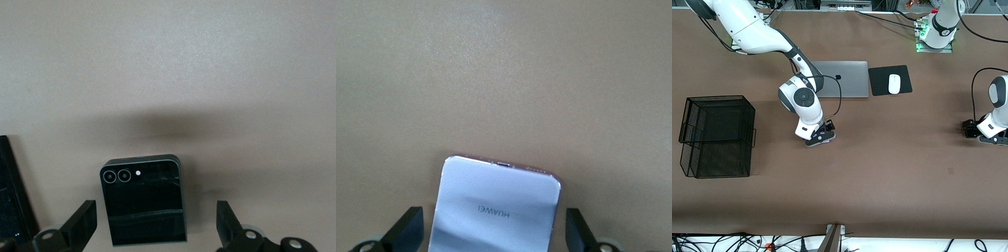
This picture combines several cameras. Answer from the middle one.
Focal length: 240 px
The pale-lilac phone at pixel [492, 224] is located 1.1 cm from the end effector's fingertips.
